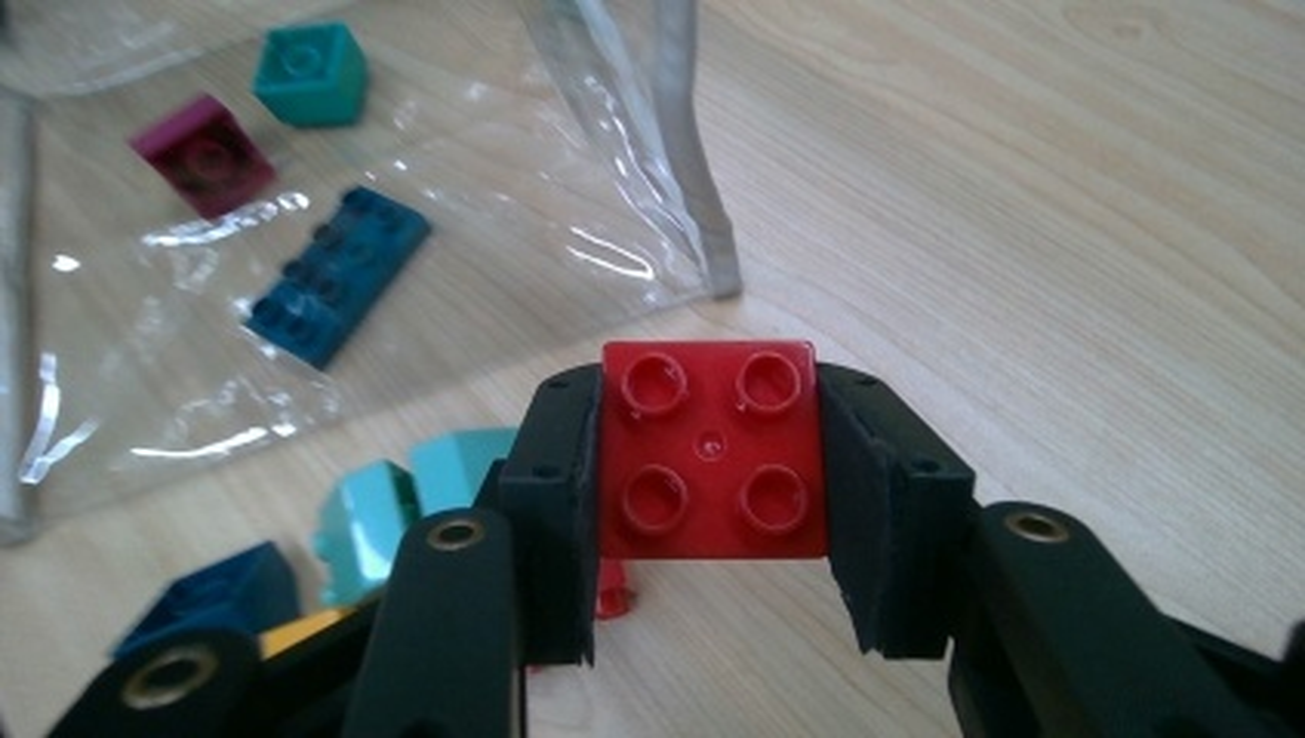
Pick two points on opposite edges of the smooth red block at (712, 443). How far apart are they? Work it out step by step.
True span ≈ 3.2 cm
Endpoints: (712, 342), (712, 558)
Span in the image = 558 − 342 = 216 px
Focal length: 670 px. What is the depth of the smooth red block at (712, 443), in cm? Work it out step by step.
Distance from the camera = focal length × true span ÷ span in the image = 670 × 3.2 ÷ 216 = 9.9 cm
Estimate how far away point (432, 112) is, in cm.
26.2
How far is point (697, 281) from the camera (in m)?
0.222
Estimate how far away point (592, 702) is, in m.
0.177
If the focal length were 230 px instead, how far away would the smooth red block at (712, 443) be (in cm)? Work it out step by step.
Distance from the camera = focal length × true span ÷ span in the image = 230 × 3.2 ÷ 216 = 3.4 cm
